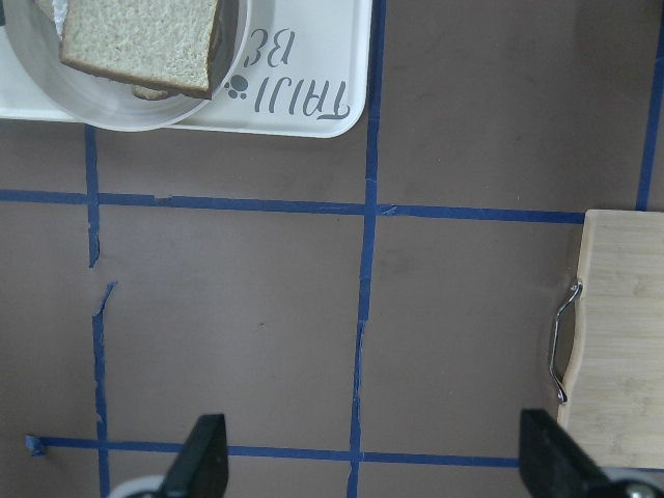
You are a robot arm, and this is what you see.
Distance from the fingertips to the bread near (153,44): 29.8 centimeters.
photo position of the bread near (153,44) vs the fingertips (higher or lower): Higher.
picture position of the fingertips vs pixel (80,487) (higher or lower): Higher.
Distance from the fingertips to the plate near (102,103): 37.4 centimeters.
